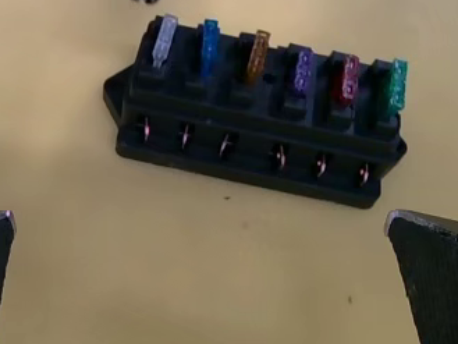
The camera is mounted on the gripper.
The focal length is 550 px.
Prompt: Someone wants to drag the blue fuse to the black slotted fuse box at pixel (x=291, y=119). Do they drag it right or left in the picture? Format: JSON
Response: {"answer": "right"}

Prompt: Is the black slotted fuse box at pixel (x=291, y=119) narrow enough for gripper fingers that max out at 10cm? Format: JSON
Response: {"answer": true}

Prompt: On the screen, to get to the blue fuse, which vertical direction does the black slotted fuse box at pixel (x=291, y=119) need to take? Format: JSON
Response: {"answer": "up"}

